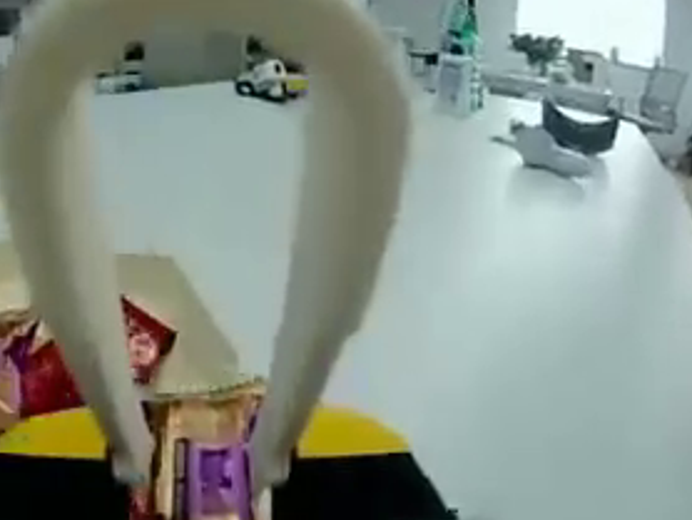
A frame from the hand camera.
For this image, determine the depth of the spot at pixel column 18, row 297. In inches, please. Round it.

Looks like 11 in.

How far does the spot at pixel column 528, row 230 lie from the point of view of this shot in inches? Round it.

It's roughly 21 in from the lens.

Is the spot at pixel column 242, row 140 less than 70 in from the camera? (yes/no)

yes

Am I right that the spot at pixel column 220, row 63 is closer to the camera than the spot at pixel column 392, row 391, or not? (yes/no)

no

